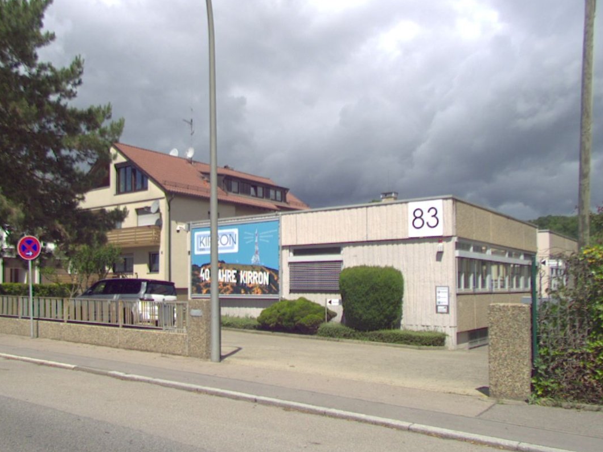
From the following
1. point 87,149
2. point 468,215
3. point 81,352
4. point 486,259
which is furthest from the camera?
point 486,259

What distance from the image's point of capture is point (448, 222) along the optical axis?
779 inches

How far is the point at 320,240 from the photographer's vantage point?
885 inches

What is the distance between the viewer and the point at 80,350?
1173 cm

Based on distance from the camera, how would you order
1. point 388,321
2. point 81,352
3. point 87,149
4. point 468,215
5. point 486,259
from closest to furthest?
point 81,352 → point 87,149 → point 388,321 → point 468,215 → point 486,259

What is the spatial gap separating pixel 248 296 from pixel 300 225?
3.81m

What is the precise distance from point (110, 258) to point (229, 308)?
9.87 meters

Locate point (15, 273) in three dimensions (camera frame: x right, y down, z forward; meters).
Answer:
(-25.32, 4.01, 47.79)

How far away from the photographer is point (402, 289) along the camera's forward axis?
20003 millimetres

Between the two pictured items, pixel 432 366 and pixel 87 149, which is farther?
pixel 87 149

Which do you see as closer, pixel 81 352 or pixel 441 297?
pixel 81 352

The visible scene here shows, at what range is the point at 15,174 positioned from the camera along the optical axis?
64.3 ft

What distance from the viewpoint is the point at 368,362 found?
1163 cm

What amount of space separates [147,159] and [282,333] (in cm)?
1877

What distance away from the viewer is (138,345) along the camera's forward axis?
11.7 meters

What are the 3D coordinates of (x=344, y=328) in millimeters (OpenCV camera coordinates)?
(1500, 3538, 20139)

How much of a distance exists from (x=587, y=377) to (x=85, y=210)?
16.6 meters

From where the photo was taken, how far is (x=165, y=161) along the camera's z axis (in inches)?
1477

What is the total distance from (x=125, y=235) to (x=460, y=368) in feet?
84.5

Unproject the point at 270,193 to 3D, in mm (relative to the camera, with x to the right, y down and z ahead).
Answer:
(-2381, -2375, 42811)

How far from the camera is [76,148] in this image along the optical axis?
55.5 feet

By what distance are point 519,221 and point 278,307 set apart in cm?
1244

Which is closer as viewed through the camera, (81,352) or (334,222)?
(81,352)
